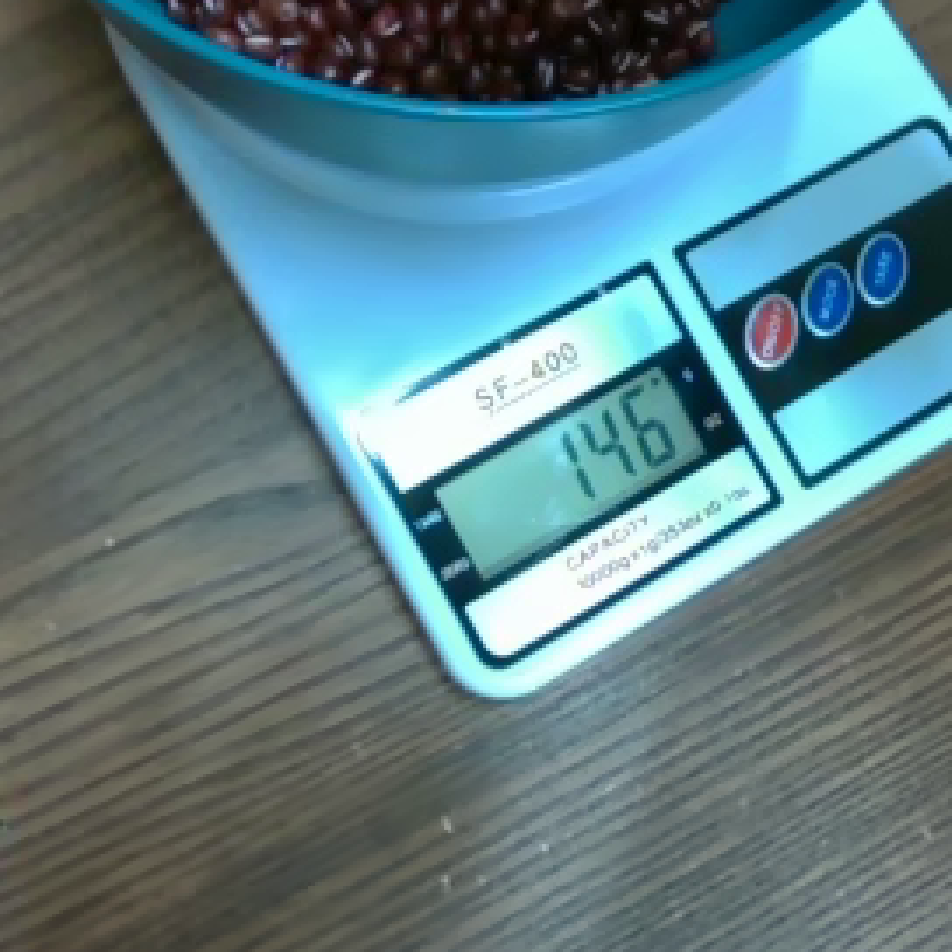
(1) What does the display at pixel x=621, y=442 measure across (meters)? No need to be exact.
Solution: Around 0.02 m, I'd say.
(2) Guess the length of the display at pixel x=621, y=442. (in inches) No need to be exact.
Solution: 2 in or so.
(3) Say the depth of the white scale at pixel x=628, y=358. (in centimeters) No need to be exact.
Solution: The camera is 23 cm from the white scale at pixel x=628, y=358.
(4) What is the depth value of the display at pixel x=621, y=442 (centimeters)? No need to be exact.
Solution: Roughly 23 cm from the viewpoint.
